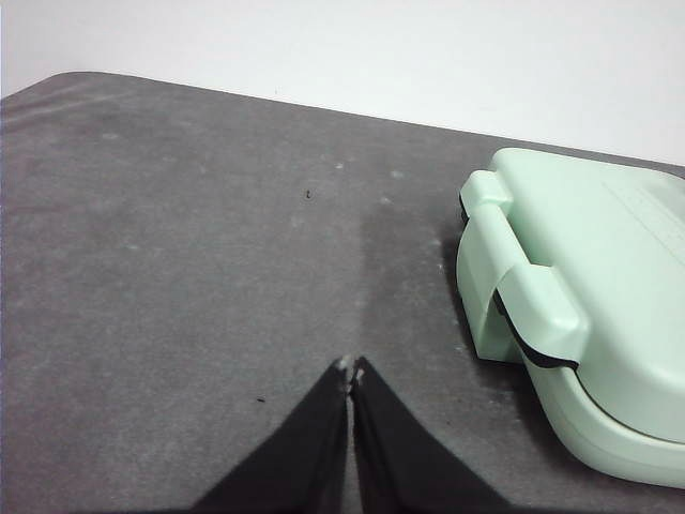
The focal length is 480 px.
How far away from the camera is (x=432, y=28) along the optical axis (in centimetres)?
63.6

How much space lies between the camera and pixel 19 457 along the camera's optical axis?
20.8 centimetres

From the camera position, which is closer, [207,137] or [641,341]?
[641,341]

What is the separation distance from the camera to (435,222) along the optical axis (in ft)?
1.482

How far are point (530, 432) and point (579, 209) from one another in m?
0.138

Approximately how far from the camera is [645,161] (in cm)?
72.4

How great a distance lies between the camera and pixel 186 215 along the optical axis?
0.390 meters

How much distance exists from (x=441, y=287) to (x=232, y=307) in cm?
15.4

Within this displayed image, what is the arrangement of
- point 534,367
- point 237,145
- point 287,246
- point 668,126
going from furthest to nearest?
point 668,126 → point 237,145 → point 287,246 → point 534,367

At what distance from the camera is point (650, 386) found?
0.192m

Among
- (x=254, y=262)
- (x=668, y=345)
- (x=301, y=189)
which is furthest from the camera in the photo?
(x=301, y=189)

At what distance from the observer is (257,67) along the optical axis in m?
0.661

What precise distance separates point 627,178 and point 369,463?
36.1cm

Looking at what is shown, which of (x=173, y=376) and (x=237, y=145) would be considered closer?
(x=173, y=376)

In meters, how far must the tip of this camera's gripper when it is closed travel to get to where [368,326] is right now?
0.193

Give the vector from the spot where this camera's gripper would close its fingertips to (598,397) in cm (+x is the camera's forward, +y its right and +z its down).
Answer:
(8.5, 10.5, 3.0)

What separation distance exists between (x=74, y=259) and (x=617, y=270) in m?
0.326

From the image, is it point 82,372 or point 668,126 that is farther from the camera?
point 668,126

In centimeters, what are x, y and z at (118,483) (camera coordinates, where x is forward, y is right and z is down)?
(20.7, -9.8, 9.6)

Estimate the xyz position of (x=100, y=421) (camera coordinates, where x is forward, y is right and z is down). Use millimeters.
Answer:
(229, -118, 77)

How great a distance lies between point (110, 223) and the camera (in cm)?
36.4

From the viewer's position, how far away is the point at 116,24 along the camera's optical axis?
0.630m

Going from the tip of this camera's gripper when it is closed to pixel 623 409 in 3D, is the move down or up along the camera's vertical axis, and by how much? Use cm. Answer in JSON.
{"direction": "down", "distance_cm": 3.3}

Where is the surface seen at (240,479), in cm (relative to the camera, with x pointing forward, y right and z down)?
(7.2, -1.6, 3.3)

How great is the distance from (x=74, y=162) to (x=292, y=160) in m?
0.203

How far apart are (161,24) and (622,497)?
687 mm

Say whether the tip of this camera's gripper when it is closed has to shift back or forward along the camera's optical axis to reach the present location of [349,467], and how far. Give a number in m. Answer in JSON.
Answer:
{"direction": "forward", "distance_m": 0.108}
